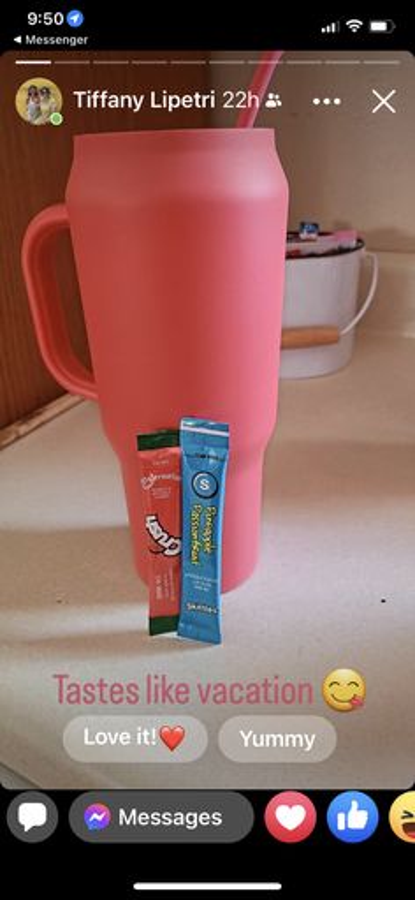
Measured end to end, the blue drink mix packet at <203, 527> is approximately 125 mm.
The actual length of the pink tumbler cup is close to 246 mm.
The width of the blue drink mix packet at <203, 527> is 22 mm.
The estimated width of the pink tumbler cup is 133 mm.
